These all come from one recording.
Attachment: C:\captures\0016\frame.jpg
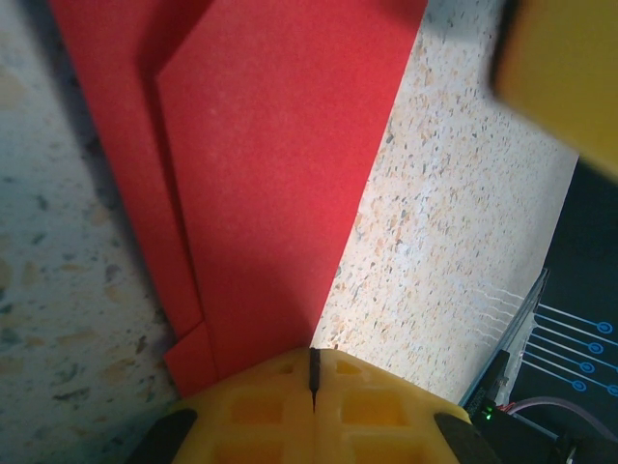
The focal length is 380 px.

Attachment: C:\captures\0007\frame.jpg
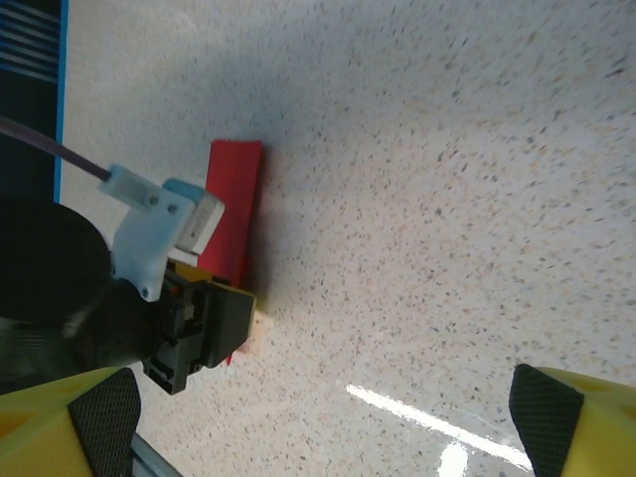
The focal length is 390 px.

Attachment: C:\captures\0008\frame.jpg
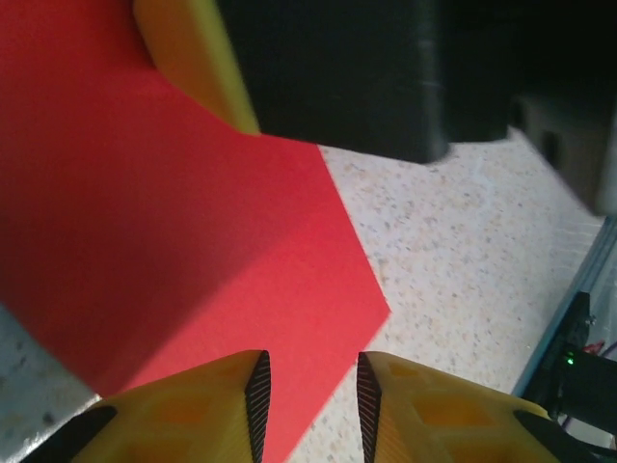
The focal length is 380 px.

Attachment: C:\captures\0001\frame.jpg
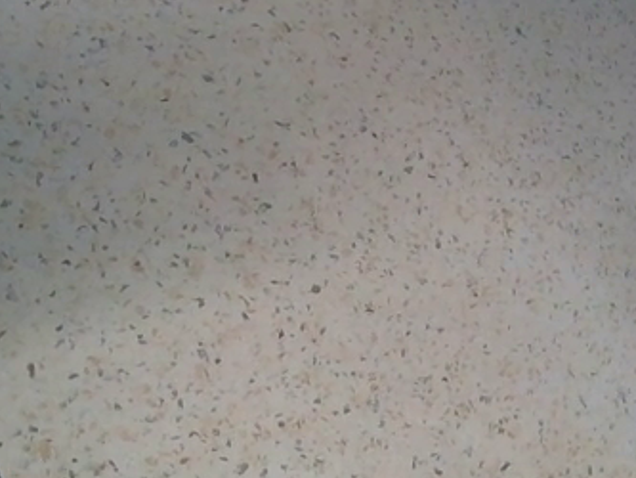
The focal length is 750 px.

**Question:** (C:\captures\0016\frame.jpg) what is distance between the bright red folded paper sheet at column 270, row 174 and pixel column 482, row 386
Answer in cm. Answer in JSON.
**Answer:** {"value_cm": 37.4}

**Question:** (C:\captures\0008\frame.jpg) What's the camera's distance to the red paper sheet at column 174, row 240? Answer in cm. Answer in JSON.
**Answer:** {"value_cm": 10.0}

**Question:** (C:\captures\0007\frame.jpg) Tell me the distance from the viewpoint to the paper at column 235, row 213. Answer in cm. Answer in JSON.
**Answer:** {"value_cm": 34.1}

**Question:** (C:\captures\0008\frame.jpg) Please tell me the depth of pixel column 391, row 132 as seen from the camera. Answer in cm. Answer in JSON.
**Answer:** {"value_cm": 6.5}

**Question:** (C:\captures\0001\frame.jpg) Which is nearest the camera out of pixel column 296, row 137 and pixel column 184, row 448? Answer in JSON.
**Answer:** {"value": "pixel column 184, row 448"}

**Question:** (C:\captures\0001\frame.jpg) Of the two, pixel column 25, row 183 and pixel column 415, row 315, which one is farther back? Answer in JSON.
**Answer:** {"value": "pixel column 415, row 315"}

